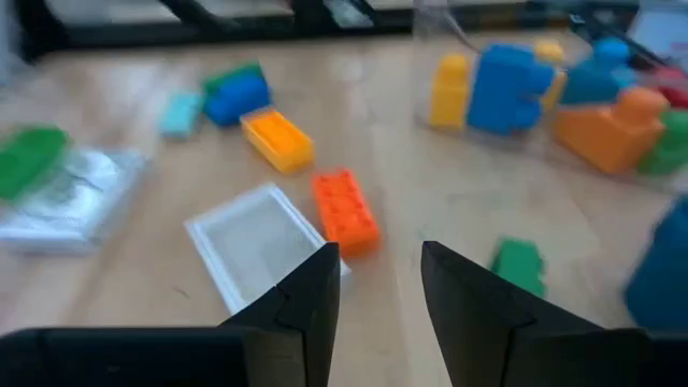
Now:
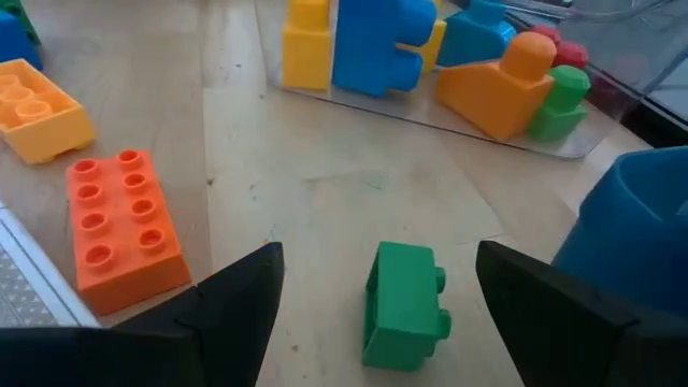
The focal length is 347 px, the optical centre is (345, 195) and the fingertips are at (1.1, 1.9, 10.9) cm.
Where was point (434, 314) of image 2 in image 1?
[535, 282]
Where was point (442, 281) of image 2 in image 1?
[542, 265]
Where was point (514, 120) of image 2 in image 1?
[621, 158]
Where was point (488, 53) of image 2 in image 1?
[604, 94]
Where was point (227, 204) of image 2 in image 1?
[393, 209]
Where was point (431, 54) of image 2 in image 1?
[552, 97]
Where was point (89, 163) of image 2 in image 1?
[324, 178]
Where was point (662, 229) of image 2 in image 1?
out of view
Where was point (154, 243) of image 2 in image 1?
[366, 227]
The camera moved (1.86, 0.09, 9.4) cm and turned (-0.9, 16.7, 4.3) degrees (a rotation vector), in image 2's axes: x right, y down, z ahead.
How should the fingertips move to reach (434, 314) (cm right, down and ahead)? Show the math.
Match in image 1: (535, 282)
Lens distortion: small
With the camera's turn undone = (535, 282) rotated by (0.9, -16.7, -4.3) degrees = (423, 258)
Disparity in y = 258 − 314 = -56 px
Pixels from centre = 258 − 195 = 63 px
Depth = (focal length × move down − pixels from centre × move ahead) / disparity = (347 × 0.09 − 63 × 9.4) / (-56) = (31.23 − 592.2) / (-56) = -560.97 / (-56) = 10.0 cm
Right of the camera = (x − centre x) × depth / focal length = (434 − 345) × 10.0 / 347 = 2.6 cm
Down from the camera = (y − centre y) × depth / focal length = (314 − 195) × 10.0 / 347 = 3.4 cm
From the fingertips = (right, down, depth) − fingertips = (2.6, 3.4, 10.0) − (1.1, 1.9, 10.9) = (1.5, 1.5, -0.9) cm
Would the fingertips close on that exact spot? maybe
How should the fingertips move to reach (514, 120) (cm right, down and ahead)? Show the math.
Match in image 1: (621, 158)
Lens distortion: small, but the parallax is too slight for a reliable depth
Estimated depth ≈ 21.3 cm
Right of the camera = (x − centre x) × depth / focal length = (514 − 345) × 21.3 / 347 = 10.4 cm
Down from the camera = (y − centre y) × depth / focal length = (120 − 195) × 21.3 / 347 = -4.6 cm
From the fingertips = (right, down, depth) − fingertips = (10.4, -4.6, 21.3) − (1.1, 1.9, 10.9) = (9.3, -6.5, 10.4) cm
Would the fingertips close on that exact spot? no
